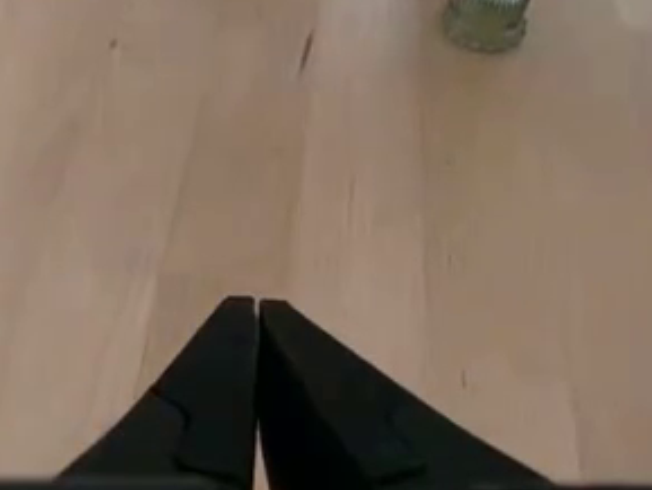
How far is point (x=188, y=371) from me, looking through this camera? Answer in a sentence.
It's 7.9 cm away.
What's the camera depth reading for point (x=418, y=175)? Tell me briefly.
About 30.1 cm from the camera.
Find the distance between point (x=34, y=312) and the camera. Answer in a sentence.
It's 24.4 cm away.
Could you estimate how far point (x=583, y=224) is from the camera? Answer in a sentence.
Point (x=583, y=224) sits about 29.7 cm away.
